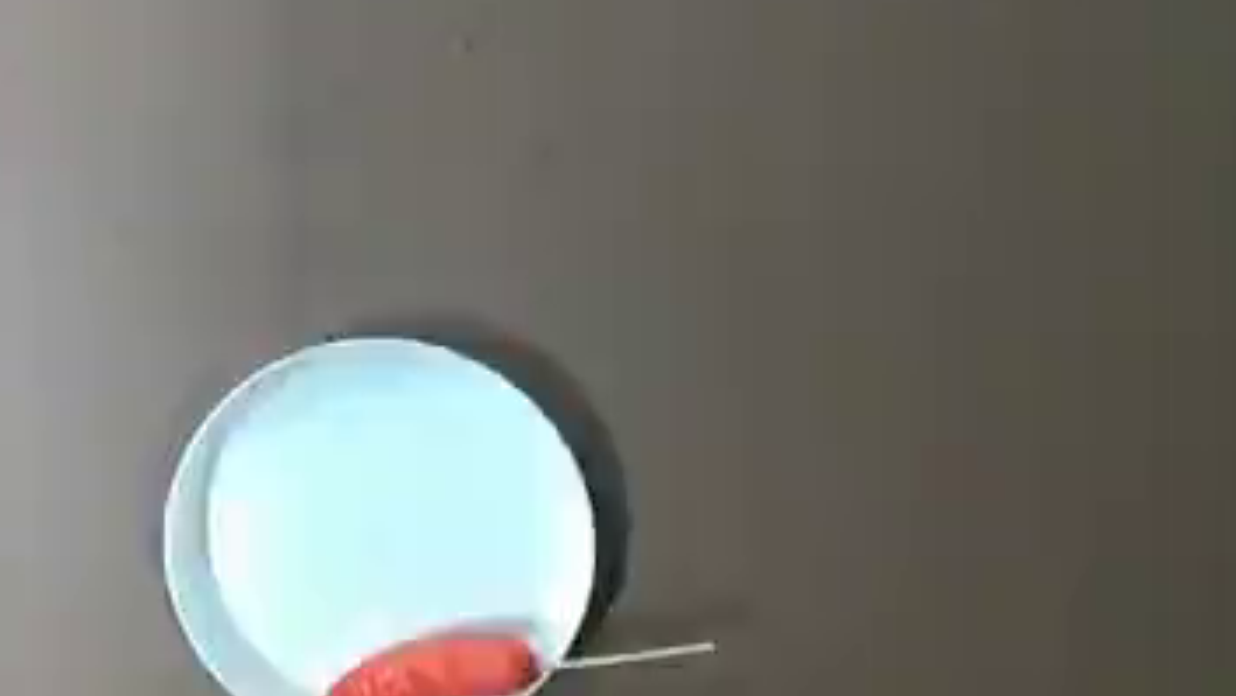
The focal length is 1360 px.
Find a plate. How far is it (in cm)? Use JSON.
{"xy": [372, 498], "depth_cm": 58.7}
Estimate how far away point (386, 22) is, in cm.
56.2
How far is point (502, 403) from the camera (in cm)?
57.1
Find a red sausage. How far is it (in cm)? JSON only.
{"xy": [428, 673], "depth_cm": 57.4}
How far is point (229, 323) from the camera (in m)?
0.583
